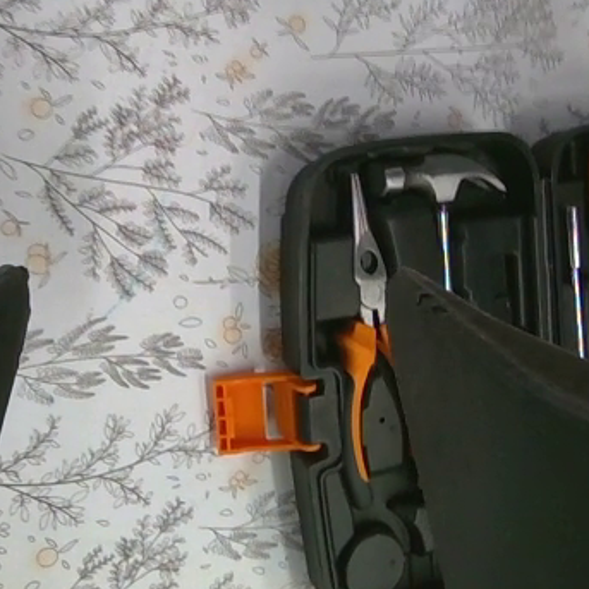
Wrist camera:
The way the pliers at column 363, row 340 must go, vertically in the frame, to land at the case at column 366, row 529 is down.
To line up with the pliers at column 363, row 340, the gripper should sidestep right.
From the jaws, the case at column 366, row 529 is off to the right as seen in the photo.
